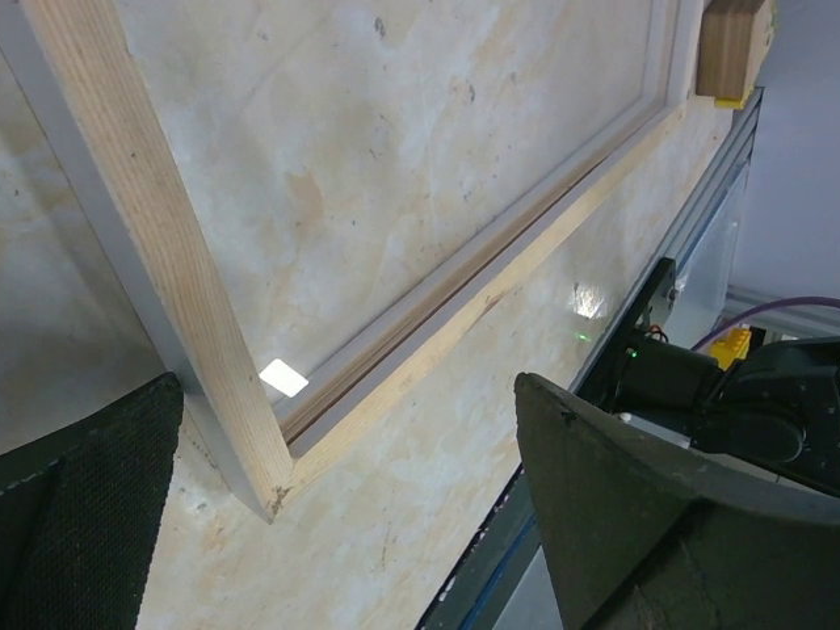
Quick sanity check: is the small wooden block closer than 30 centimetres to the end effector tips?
No.
